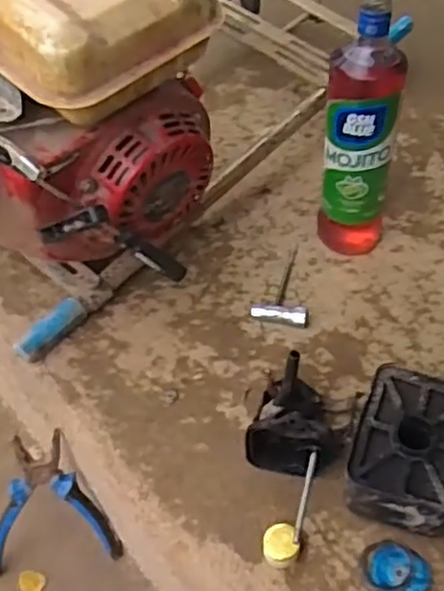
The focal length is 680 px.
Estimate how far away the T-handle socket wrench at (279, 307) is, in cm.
79.5
